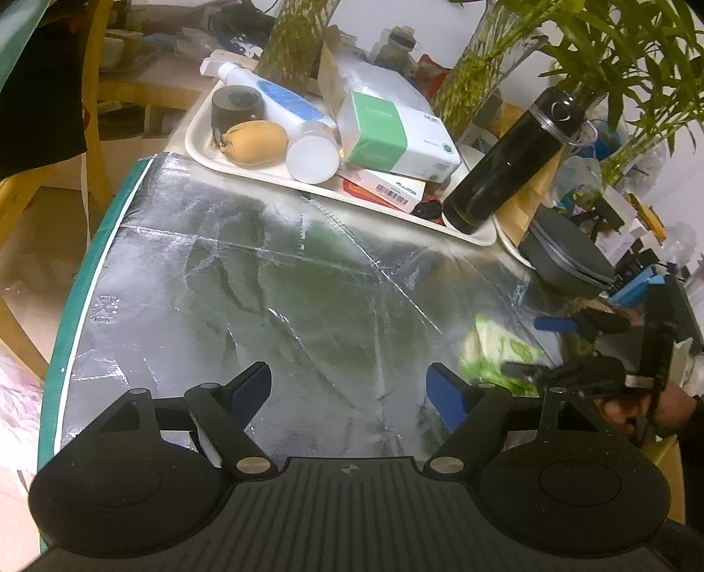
Now find how far the spray bottle at (273, 97) is from the tissue box at (395, 136).
15.7 cm
quick q: the black flask at (510, 163) under 10 cm from the cam?
no
Which of the spray bottle at (273, 97) and the worktop at (264, 281) is the camera farther from?
the spray bottle
